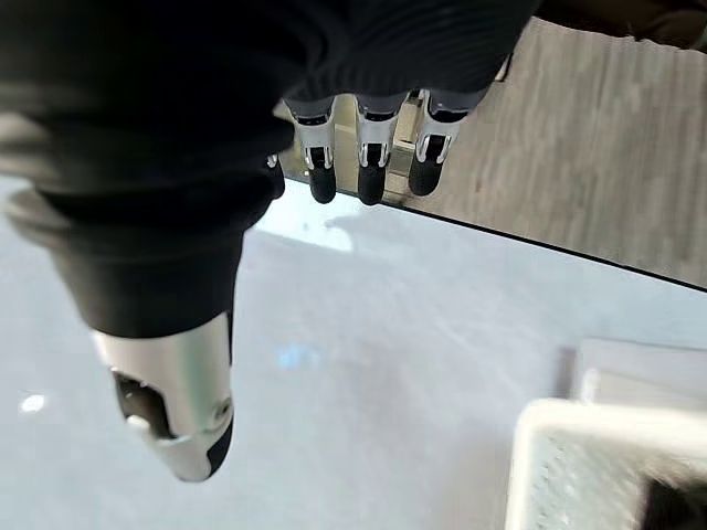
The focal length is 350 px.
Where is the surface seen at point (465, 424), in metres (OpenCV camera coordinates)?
(0.134, 0.148, 0.363)

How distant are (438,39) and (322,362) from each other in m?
0.358

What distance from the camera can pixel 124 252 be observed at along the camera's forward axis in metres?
0.050

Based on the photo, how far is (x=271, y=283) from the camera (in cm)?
41.4

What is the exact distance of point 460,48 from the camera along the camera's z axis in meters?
0.071

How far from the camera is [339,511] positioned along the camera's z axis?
0.374 m

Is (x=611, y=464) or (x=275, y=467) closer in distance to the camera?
(x=611, y=464)

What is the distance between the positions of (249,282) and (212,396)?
13.71 inches

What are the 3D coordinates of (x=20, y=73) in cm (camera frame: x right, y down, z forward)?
(-3.7, -2.4, 4.0)

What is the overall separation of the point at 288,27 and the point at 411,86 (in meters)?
0.042

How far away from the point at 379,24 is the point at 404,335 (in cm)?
34.7

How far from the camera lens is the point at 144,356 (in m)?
0.064

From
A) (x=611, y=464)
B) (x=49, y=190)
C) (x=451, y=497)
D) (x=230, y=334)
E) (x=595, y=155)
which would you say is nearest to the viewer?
(x=49, y=190)

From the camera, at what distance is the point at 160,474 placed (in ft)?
1.316

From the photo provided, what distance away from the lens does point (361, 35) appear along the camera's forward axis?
6.3cm

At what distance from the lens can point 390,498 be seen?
0.368 meters

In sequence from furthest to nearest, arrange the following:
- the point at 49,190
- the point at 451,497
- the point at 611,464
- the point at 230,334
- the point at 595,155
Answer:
the point at 595,155
the point at 451,497
the point at 611,464
the point at 230,334
the point at 49,190

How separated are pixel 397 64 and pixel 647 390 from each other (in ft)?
1.250

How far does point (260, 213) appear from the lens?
0.064m

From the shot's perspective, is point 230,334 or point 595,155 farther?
point 595,155

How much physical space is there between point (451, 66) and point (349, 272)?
0.329 meters

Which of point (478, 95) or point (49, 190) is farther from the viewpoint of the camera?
point (478, 95)

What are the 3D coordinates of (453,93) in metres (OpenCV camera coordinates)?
(0.030, -0.049, 0.090)
